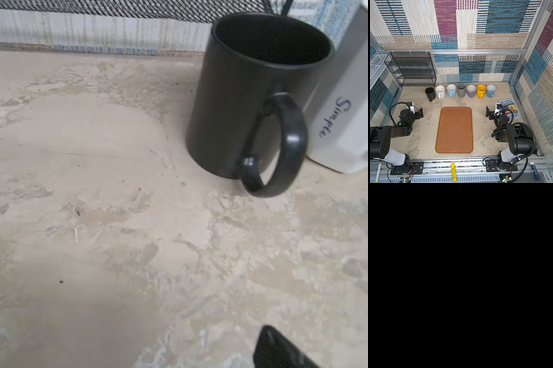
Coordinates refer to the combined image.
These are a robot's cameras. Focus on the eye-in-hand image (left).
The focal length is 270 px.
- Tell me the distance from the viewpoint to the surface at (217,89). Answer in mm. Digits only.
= 204
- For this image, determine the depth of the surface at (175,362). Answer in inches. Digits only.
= 6.1
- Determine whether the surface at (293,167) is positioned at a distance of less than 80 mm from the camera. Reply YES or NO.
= NO
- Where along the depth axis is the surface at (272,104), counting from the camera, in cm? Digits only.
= 18.9
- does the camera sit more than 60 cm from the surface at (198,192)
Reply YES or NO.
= NO
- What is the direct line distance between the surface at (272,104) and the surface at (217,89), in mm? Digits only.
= 39
